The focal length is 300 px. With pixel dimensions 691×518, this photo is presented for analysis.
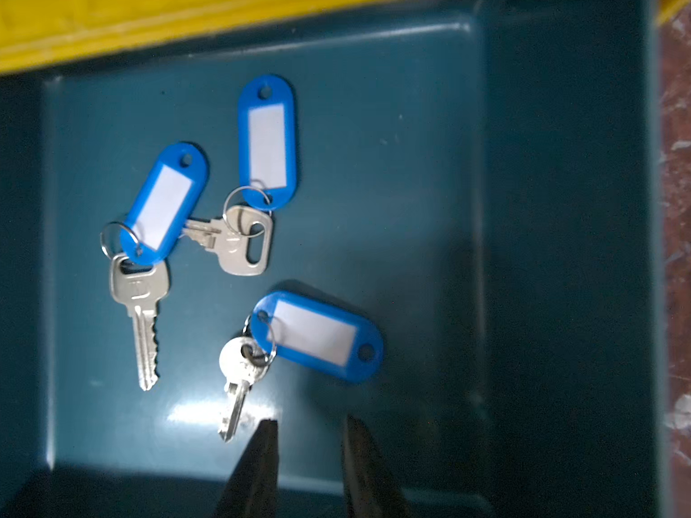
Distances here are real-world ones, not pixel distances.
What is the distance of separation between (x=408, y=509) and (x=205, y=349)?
9.2 centimetres

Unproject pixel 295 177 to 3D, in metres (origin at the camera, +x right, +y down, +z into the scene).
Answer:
(-0.020, -0.029, 0.116)

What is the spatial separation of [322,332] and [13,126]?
0.151m

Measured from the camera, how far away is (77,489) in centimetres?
11.6

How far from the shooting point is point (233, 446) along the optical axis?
0.385ft

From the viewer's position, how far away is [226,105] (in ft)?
0.399

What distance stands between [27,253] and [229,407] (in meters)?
0.106

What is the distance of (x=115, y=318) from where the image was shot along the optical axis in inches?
4.74

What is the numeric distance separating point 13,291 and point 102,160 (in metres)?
0.062

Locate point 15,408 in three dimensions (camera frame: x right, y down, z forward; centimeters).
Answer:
(-13.4, 5.7, 10.6)

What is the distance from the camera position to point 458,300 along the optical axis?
0.388 feet

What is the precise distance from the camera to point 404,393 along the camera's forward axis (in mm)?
118

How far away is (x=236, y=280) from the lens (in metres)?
0.121

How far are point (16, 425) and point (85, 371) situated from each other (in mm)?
29

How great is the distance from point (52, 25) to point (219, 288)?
0.089 meters

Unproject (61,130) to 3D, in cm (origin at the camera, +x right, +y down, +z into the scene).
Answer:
(-12.9, -5.5, 12.2)

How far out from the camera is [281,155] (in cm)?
11.5

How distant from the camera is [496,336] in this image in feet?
0.361
